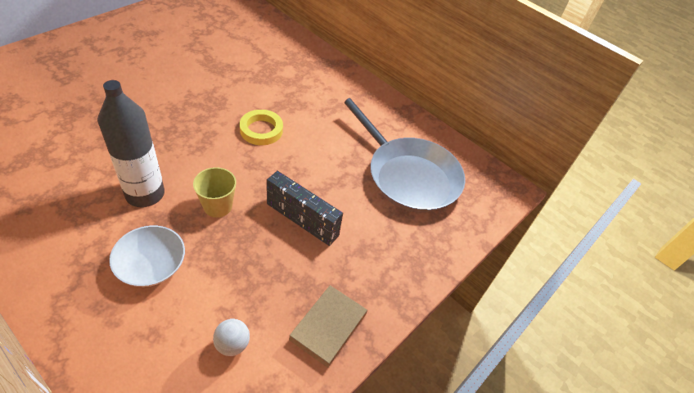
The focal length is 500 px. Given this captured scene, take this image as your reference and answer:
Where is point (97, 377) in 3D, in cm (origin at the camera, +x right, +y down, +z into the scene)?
(-44.4, 32.3, 88.5)

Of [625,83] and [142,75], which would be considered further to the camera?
[142,75]

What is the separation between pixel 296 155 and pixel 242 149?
139 mm

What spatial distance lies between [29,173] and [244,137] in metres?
0.501

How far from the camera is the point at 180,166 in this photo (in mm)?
1217

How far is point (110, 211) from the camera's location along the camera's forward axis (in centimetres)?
111.1

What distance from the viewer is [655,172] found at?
96.13 inches

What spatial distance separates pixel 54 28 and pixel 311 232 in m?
1.065

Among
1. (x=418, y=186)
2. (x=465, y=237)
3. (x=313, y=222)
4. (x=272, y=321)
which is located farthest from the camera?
(x=418, y=186)

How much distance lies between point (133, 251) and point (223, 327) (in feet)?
0.948

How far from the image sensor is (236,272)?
1051 mm

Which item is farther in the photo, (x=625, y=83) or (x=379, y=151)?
(x=379, y=151)

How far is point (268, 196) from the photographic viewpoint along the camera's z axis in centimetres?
114.5

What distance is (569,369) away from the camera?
173.3cm

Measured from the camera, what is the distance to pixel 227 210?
3.701 feet

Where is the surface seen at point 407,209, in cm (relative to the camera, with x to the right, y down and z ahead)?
(14.5, 3.1, 119.8)

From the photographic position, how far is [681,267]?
6.829 feet
